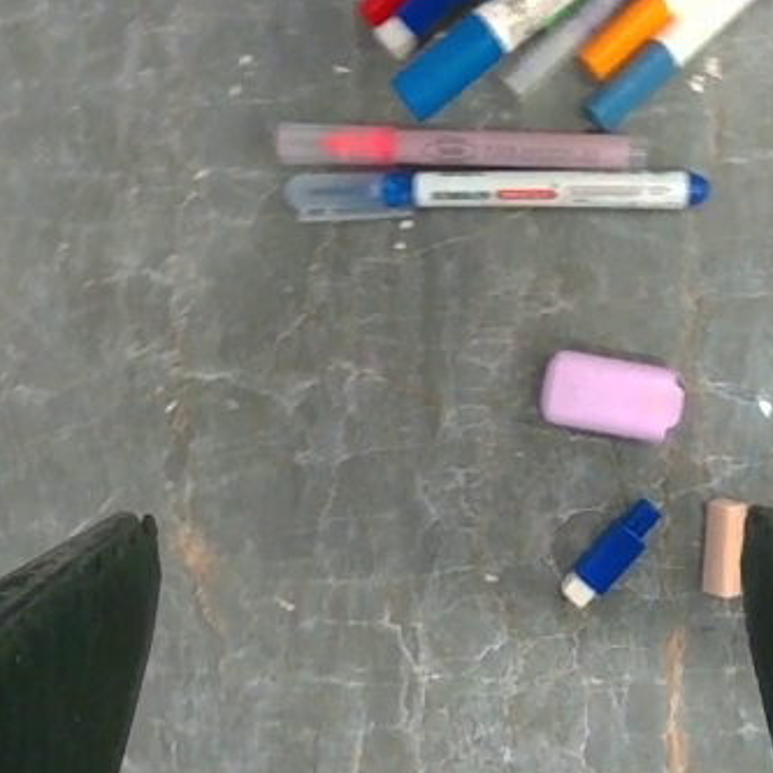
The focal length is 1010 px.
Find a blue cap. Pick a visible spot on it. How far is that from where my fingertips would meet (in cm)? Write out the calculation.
Where the fingertips would meet: at (445, 535), depth: about 14.9 cm
Blue cap: at (467, 52), depth: about 28.4 cm
Forward = object depth - fingertip depth = 28.4 - 14.9 = 13.5 cm
Right of the fingertips: about 0.4 cm
Down from the fingertips: about -12.0 cm
Straight-line distance = sqrt(forward^2 + right^2 + down^2) = sqrt(13.5^2 + 0.4^2 + (-12.0)^2) = 18.1 cm
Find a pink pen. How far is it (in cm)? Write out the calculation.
Pixel: (316, 145)
Opposite edges: (274, 143), (643, 153)
Apparent size = sqrt((643 - 274)^2 + (153 - 143)^2) = 369 px
Real size: about 11.9 cm
Depth = focal length * real size / apparent size = 1010 * 11.9 / 369 = 32.6 cm
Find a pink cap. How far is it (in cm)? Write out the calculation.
Pixel: (604, 395)
Opposite edges: (543, 384), (680, 409)
Apparent size = sqrt((680 - 543)^2 + (409 - 384)^2) = 139 px
Real size: about 4.3 cm
Depth = focal length * real size / apparent size = 1010 * 4.3 / 139 = 31.2 cm
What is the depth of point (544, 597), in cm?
33.9
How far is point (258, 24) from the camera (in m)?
0.334
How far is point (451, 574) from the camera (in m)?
0.341
